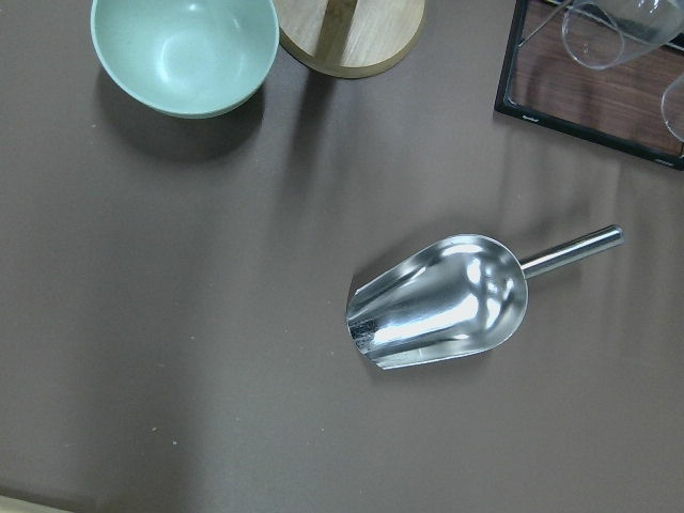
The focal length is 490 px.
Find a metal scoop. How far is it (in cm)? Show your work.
Position in the image: (438, 305)
Edge pixels: (474, 236), (501, 343)
Span in the image = √((501 − 474)² + (343 − 236)²) = 110 px
Physical span ≈ 9.2 cm
Distance from the camera = focal length × physical span / span in the image = 490 × 9.2 / 110 = 41.0 cm
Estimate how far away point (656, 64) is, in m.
0.495
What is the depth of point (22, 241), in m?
0.382
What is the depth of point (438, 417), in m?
0.428
